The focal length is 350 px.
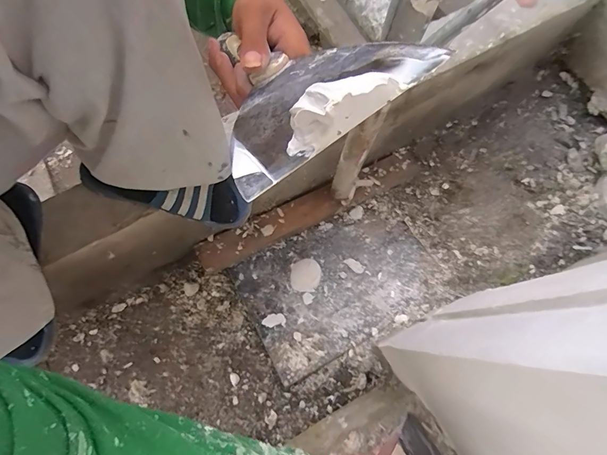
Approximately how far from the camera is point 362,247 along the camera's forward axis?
81.0 centimetres

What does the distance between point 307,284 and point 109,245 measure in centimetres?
39.3

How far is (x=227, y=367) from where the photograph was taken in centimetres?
73.1

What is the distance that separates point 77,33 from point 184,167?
22.1cm

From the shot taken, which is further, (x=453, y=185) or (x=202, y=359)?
(x=453, y=185)

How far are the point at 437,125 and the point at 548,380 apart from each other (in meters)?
0.789

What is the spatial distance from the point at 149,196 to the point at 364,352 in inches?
19.58

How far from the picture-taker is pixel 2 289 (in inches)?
17.30

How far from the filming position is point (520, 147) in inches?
34.81

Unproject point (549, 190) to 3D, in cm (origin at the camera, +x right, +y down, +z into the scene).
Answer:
(59.8, -9.0, 84.1)

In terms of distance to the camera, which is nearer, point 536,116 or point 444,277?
point 444,277

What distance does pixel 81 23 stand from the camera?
9.56 inches

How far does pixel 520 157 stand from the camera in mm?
870

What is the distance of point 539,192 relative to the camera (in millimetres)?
835

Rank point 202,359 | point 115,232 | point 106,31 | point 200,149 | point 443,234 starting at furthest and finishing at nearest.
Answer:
point 443,234, point 202,359, point 115,232, point 200,149, point 106,31

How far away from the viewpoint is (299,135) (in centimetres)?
19.2

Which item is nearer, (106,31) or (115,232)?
(106,31)

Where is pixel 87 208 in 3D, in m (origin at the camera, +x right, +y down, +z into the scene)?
(-0.364, -0.032, 0.584)

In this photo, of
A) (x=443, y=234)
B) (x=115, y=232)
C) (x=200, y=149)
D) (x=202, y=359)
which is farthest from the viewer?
(x=443, y=234)

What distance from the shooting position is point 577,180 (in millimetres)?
826

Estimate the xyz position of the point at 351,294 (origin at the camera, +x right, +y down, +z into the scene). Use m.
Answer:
(0.104, 0.147, 0.757)

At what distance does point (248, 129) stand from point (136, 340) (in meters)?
0.684

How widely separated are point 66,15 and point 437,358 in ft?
1.391
